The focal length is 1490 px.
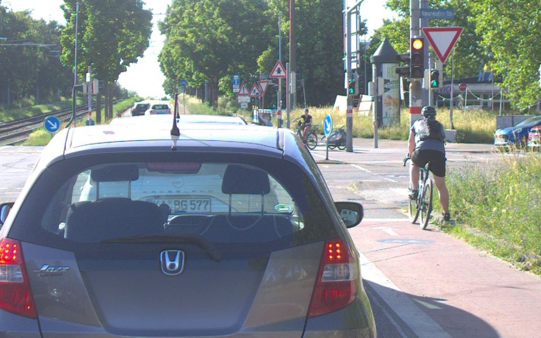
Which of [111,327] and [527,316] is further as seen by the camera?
[527,316]

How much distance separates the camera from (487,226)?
19537 millimetres

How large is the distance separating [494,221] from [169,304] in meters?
13.9

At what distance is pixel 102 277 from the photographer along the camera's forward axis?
575cm

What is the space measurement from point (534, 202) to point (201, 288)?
13.5 meters

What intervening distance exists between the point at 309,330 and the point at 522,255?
36.7 ft

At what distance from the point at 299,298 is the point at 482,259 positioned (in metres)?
11.2

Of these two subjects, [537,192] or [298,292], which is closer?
[298,292]

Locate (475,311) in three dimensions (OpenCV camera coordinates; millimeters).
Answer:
(1677, 1161, 12274)

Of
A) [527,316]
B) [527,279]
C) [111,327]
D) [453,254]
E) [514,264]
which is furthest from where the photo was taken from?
[453,254]

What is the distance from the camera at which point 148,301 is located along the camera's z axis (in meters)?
5.76

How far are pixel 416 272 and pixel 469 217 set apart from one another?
6078 millimetres

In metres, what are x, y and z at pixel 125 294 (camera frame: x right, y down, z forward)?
(-0.56, 0.48, 5.77)

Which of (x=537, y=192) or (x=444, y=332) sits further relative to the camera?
(x=537, y=192)

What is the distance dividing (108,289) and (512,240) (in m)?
12.7

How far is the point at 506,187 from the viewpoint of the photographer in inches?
788

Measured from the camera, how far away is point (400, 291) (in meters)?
13.7

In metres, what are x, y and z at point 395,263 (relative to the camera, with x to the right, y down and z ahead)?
(1.35, 1.01, 16.16)

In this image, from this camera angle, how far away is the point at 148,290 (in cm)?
584

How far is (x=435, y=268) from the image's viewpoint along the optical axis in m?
15.7

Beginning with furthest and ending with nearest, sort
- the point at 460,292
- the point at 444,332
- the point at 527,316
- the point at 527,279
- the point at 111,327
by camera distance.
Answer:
the point at 527,279, the point at 460,292, the point at 527,316, the point at 444,332, the point at 111,327

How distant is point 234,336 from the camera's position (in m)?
5.77

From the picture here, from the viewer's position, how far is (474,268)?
15738 mm
